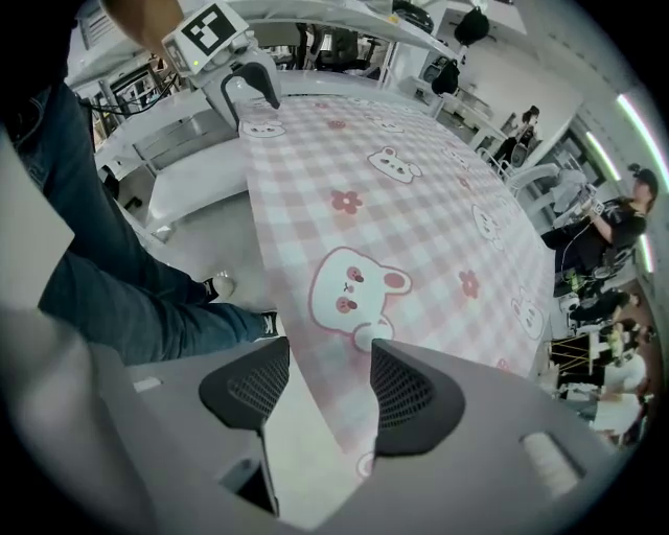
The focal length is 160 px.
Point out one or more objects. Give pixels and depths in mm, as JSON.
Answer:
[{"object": "cloth", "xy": [397, 198], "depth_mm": 179}]

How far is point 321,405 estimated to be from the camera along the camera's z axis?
0.298 feet

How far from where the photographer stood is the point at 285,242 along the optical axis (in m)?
0.132

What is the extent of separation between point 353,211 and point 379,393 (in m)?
0.155

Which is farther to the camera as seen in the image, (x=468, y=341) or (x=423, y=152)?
(x=423, y=152)

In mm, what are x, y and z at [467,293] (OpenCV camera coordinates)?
(149, 33, 143)

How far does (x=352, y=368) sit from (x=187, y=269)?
106.9 centimetres

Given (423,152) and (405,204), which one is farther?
(423,152)

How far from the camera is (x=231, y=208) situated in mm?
917

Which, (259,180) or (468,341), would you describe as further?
(259,180)

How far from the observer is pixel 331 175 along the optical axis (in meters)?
0.177

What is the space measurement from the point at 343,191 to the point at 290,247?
0.090m

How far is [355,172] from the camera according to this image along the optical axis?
0.608 feet

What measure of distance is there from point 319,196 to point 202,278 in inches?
36.49

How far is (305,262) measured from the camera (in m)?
0.129

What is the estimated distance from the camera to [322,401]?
9.4cm

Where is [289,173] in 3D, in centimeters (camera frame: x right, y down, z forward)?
(-5.2, -10.4, 16.7)

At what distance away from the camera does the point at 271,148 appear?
0.183 meters
